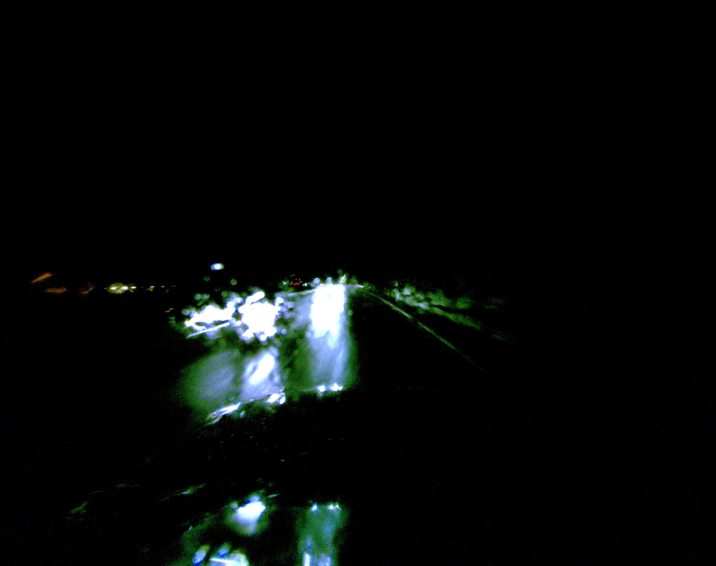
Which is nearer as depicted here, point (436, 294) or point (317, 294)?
point (436, 294)

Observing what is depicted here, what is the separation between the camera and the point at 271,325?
8.01m

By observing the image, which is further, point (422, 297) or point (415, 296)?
point (415, 296)

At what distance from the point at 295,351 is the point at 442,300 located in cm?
642

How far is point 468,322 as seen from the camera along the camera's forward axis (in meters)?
7.52

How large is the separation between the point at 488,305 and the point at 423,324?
296cm

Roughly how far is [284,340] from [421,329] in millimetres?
4263

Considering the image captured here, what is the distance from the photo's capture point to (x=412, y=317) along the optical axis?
11.2 m

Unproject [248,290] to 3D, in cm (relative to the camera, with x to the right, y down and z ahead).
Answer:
(-338, 27, 792)

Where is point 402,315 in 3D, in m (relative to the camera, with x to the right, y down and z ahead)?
(1.85, 1.54, 12.43)

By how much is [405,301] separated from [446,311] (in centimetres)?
851

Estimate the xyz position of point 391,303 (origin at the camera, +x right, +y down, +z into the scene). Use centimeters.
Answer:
(197, 151, 1887)

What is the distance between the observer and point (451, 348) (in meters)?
5.99

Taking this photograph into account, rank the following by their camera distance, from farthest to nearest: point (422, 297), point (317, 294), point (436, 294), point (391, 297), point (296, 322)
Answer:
point (317, 294)
point (391, 297)
point (422, 297)
point (436, 294)
point (296, 322)

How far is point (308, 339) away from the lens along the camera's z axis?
7.30 m

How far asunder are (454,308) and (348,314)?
5.37 meters

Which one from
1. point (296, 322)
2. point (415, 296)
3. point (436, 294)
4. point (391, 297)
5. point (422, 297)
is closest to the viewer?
point (296, 322)

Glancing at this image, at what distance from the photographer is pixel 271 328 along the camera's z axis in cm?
797

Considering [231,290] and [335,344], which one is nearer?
[335,344]

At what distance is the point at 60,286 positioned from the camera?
30.0 m

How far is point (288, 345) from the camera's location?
6.72 meters

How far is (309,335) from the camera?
25.4 ft

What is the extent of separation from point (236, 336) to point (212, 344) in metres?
0.82
